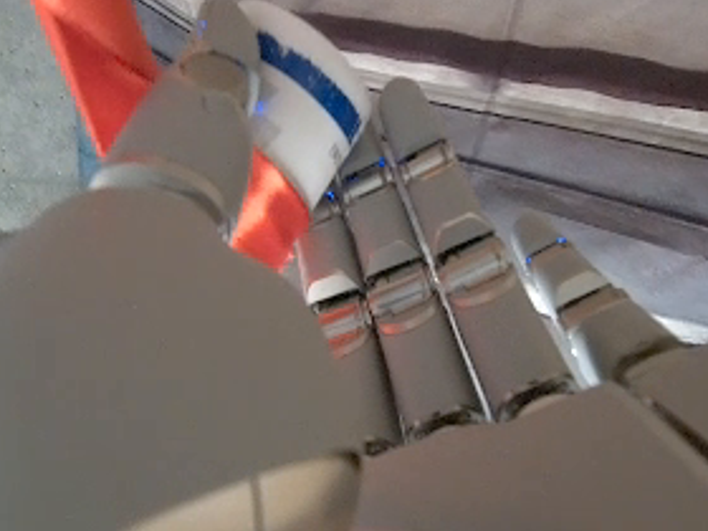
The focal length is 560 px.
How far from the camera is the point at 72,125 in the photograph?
935 mm

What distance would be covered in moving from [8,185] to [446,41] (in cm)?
70.3

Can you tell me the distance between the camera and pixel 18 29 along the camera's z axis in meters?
0.820

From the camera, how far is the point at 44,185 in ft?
3.051

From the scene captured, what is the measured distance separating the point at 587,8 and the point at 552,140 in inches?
4.50

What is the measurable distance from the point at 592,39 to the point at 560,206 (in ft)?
0.476

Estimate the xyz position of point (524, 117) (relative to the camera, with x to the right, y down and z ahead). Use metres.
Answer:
(0.168, -0.134, 0.563)

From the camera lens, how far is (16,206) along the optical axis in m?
0.905

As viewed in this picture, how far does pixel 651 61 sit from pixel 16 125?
0.859 metres

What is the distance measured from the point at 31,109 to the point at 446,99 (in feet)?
2.152

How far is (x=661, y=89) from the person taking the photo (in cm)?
50.0

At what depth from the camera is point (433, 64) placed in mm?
619

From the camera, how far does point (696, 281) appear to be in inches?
18.75

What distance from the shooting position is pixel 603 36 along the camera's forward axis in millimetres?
529

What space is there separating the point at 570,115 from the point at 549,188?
65mm

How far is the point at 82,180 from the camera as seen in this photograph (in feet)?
3.173

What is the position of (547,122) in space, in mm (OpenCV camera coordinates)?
(187, -126, 551)

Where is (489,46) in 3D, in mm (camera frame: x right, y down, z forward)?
(139, -206, 586)
